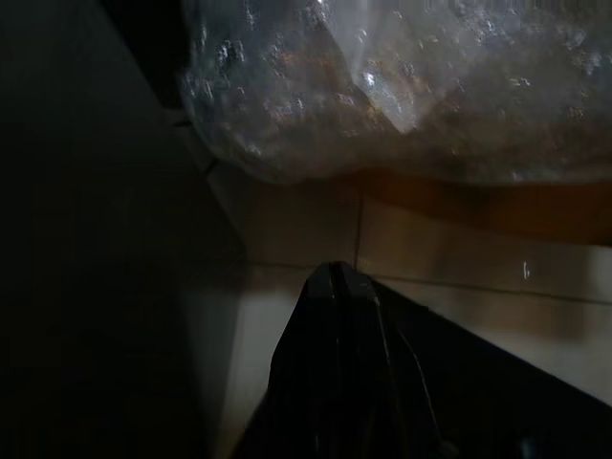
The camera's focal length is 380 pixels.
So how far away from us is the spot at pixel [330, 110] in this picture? 0.32 meters
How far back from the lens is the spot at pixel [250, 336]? 0.59 meters
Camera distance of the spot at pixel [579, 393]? 0.56 meters
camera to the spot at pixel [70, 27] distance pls 0.18 meters
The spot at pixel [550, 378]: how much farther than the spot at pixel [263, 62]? 0.25 meters
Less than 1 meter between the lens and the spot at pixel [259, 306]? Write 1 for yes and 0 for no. 1
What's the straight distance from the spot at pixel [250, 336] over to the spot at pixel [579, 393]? 0.49 meters
